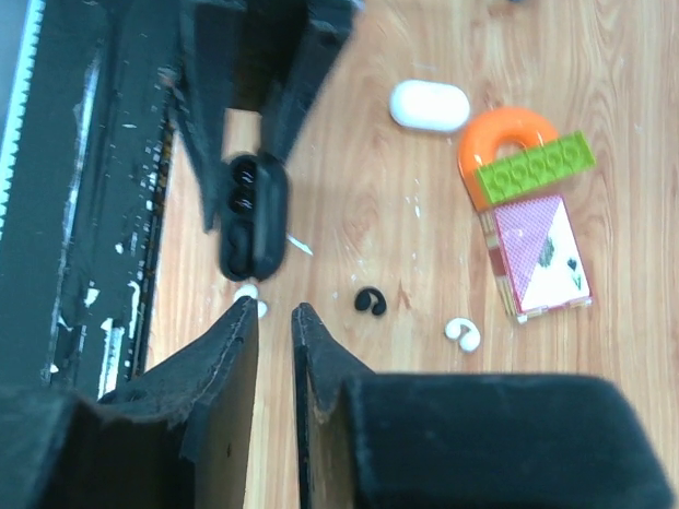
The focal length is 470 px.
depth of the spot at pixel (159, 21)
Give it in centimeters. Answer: Approximately 39.6 centimeters.
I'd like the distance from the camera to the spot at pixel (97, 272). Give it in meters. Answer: Maybe 0.360 meters.
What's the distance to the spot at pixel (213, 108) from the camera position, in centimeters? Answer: About 21.8 centimeters from the camera.
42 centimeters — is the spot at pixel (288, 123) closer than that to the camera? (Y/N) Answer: Y
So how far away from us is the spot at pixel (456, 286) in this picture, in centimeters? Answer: Close to 40.3 centimeters.
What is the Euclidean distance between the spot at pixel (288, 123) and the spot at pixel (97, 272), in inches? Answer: Somewhere around 8.9 inches.
